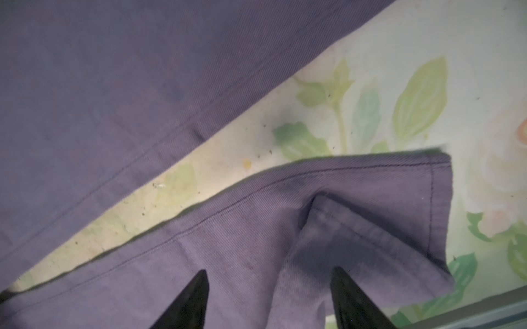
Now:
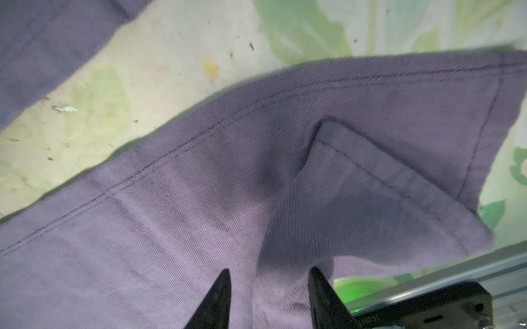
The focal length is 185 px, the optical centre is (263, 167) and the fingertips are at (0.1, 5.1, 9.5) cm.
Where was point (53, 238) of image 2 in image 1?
[132, 268]
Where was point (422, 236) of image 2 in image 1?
[392, 276]
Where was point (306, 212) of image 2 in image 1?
[309, 256]
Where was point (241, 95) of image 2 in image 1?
[264, 178]
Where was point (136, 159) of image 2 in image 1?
[196, 216]
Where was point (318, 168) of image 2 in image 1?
[315, 225]
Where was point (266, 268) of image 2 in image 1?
[280, 300]
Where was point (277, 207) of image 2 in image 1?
[288, 252]
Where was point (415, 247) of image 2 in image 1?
[388, 284]
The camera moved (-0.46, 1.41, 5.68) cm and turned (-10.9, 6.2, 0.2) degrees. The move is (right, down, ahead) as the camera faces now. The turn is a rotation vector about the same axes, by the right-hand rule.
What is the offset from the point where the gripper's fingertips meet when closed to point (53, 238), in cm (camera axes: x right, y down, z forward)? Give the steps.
In image 1: (132, 268)
Lens distortion: small
With the camera's turn undone = (132, 268) rotated by (10.9, -6.2, -0.2) degrees = (113, 233)
Shift in x = 113 - 53 = 60 px
Pixels from centre = 113 - 263 = -150 px
Depth = (focal length * move right - pixels from centre * move ahead) / shift = (185 * (-0.46) - (-150) * 5.68) / 60 = (-85.1 - (-852)) / 60 = 766.9 / 60 = 12.8 cm
Right of the camera ≈ -14.6 cm
Down from the camera ≈ 4.6 cm
Offset = (right, down, depth) - fingertips = (-14.6, 4.6, 12.8) - (0.1, 5.1, 9.5) = (-14.7, -0.5, 3.3) cm
Between the fingers? no
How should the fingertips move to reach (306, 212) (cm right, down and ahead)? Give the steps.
In image 1: (309, 256)
Lens distortion: small
With the camera's turn undone = (309, 256) rotated by (10.9, -6.2, -0.2) degrees = (286, 214)
Shift in x = 286 - 306 = -20 px
Pixels from centre = 286 - 263 = 23 px
Depth = (focal length * move right - pixels from centre * move ahead) / shift = (185 * (-0.46) - 23 * 5.68) / (-20) = (-85.1 - 130.64) / (-20) = -215.74 / (-20) = 10.8 cm
Right of the camera ≈ 2.5 cm
Down from the camera ≈ 2.4 cm
Offset = (right, down, depth) - fingertips = (2.5, 2.4, 10.8) - (0.1, 5.1, 9.5) = (2.4, -2.7, 1.3) cm
Between the fingers? no
